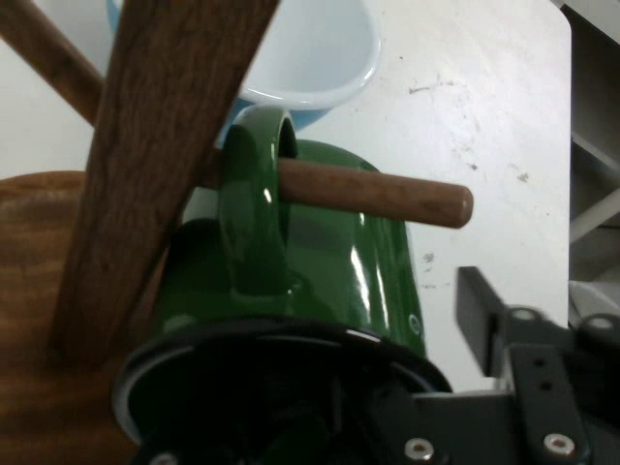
1. I'd like to know the distance between the spot at pixel (340,34) and the spot at pixel (140,17).
(A) 12.6 cm
(B) 24.9 cm
(B) 24.9 cm
2. Is the spot at pixel (340,34) at less than 50 cm from the camera?
(A) Yes
(B) No
(A) Yes
3. Can you measure the spot at pixel (559,247) to the spot at pixel (289,35)?
(A) 43.4 cm
(B) 24.2 cm
(B) 24.2 cm
4. From this vantage point, how far off is the spot at pixel (559,247)?
(A) 119.0 cm
(B) 71.1 cm
(C) 42.4 cm
(C) 42.4 cm
